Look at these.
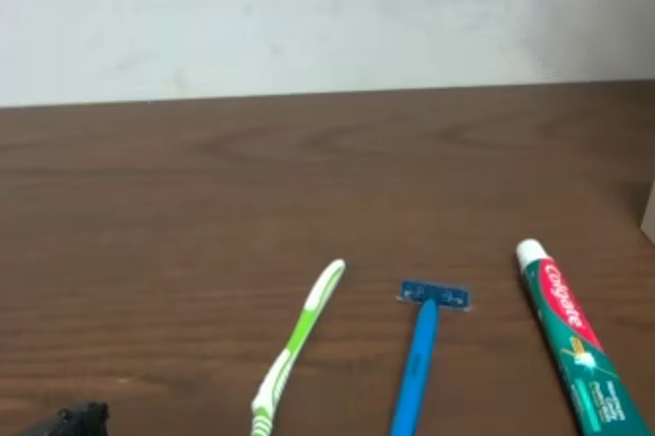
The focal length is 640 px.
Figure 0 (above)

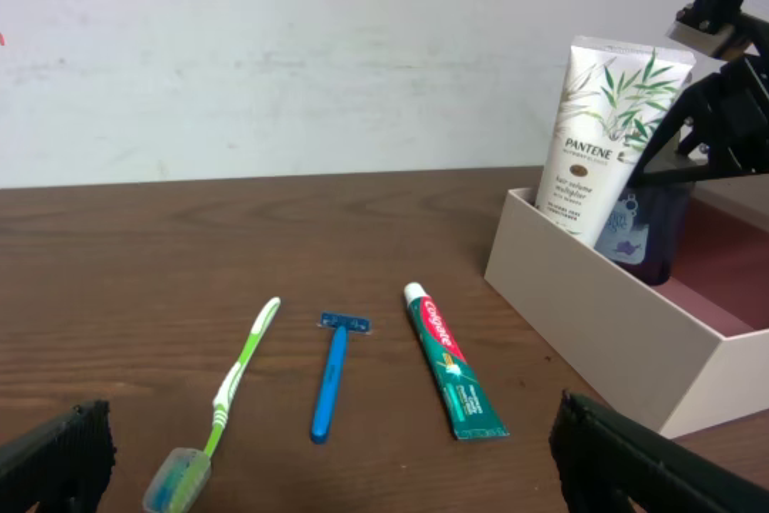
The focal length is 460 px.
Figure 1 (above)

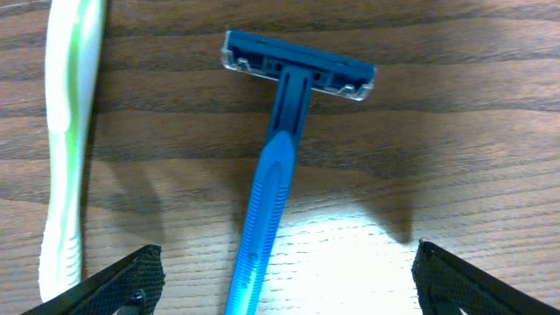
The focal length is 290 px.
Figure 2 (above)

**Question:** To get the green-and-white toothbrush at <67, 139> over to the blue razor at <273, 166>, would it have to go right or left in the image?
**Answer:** Right

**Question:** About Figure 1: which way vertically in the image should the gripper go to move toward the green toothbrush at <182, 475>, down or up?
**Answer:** Down

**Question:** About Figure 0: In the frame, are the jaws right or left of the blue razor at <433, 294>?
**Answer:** Left

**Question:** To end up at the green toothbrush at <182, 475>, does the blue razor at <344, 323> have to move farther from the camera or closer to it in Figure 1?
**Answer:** Closer

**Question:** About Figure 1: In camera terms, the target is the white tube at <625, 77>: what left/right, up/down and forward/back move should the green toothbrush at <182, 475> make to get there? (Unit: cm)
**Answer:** Right: 26.8cm; up: 23.2cm; forward: 4.6cm

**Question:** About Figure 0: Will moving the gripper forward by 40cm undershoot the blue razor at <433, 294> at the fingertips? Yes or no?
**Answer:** No

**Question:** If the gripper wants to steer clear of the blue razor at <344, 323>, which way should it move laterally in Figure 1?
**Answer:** Left

